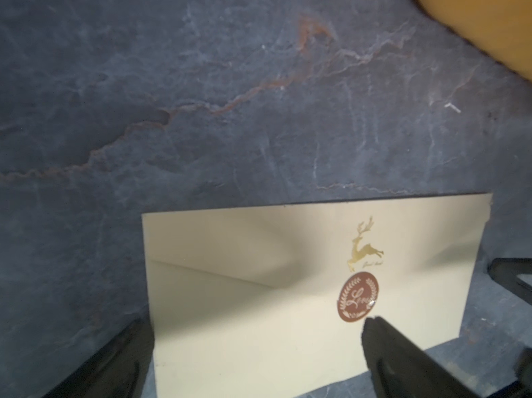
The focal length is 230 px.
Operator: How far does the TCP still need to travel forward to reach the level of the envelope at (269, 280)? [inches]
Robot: about 0.8 inches
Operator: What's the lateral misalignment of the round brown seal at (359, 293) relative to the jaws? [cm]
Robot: 6.2 centimeters to the right
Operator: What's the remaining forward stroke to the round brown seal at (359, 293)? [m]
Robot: about 0.035 meters
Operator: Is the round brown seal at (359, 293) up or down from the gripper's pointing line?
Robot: down
